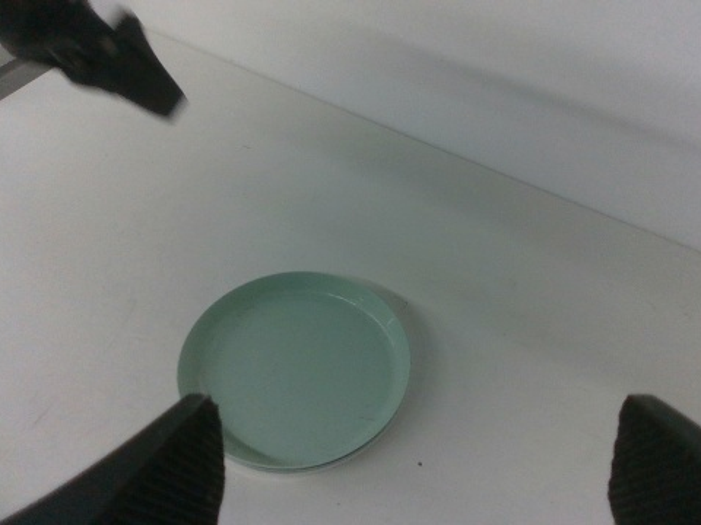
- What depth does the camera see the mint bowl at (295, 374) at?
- Approximately 56.2 centimeters.
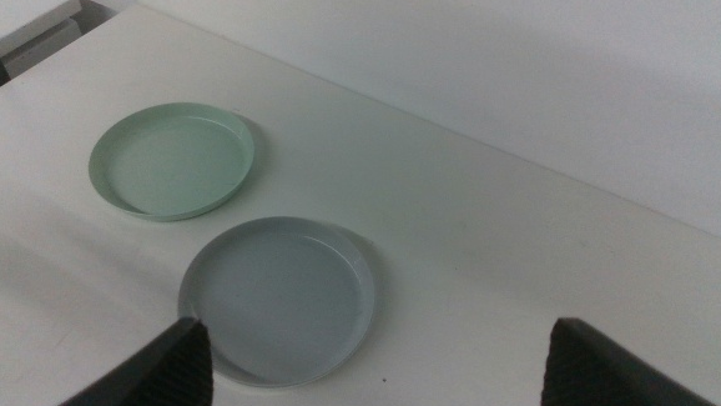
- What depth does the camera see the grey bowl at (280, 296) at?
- Approximately 56.0 centimeters.
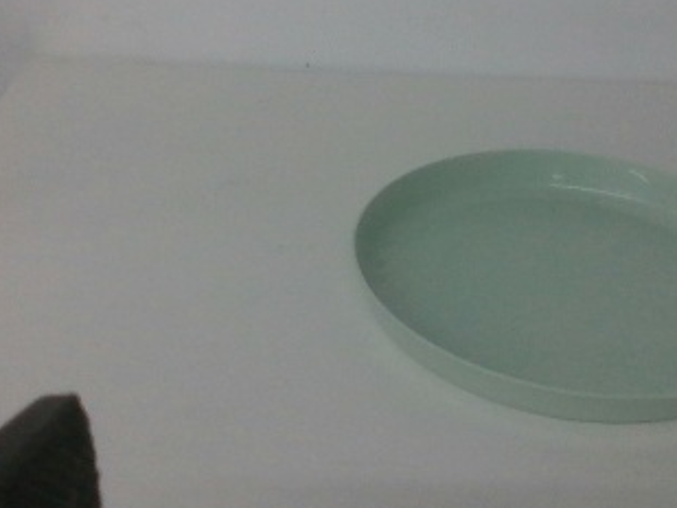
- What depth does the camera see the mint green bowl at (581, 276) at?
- Approximately 42.7 centimeters.
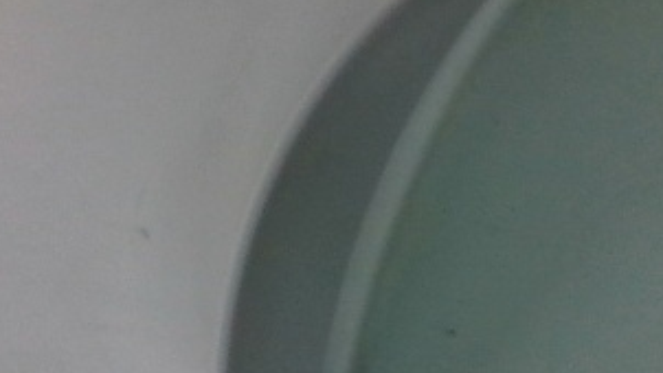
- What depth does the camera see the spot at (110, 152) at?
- Approximately 17.9 centimeters.
